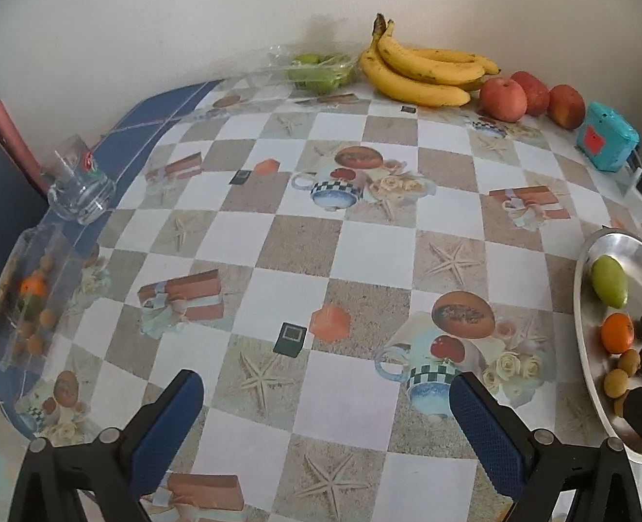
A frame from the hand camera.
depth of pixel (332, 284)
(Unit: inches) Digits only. 9.2
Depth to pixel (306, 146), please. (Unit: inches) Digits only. 13.1
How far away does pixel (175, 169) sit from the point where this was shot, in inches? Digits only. 13.8
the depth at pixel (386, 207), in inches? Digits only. 10.6
